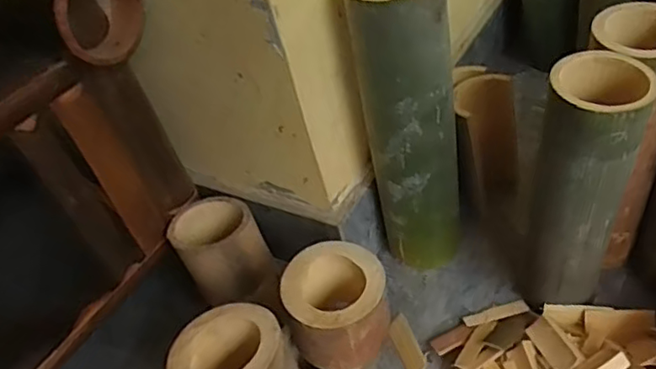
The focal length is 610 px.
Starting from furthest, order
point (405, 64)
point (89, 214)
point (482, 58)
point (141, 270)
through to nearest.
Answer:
point (482, 58), point (141, 270), point (89, 214), point (405, 64)

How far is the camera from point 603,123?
1.464ft

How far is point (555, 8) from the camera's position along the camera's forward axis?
89.2 cm

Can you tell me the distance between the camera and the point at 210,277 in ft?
2.19

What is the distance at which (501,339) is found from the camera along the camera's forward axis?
60.2 cm

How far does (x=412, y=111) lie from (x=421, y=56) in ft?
0.18

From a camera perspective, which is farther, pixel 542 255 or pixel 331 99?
pixel 331 99

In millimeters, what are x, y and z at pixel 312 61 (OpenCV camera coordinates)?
(-11, -112, 586)

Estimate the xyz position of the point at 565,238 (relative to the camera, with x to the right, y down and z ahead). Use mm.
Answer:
(221, 49, 539)

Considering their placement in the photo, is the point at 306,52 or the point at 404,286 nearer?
the point at 306,52

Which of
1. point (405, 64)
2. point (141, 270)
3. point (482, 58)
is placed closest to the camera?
point (405, 64)

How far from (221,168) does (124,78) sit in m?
0.15

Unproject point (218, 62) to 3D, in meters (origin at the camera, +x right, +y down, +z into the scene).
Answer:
(-0.098, -0.112, 0.612)

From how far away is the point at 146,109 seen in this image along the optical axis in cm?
65.3

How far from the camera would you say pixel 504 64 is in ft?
3.34

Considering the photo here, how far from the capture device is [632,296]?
639 millimetres

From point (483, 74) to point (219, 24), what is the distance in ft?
0.99

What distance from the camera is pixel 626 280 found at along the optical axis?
2.107 ft

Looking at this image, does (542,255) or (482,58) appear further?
(482,58)

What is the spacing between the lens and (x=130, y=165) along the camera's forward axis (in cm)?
64.4

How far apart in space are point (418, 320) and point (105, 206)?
0.34 m

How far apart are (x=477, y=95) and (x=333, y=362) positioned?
0.35 m

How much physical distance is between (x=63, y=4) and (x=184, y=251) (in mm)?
250
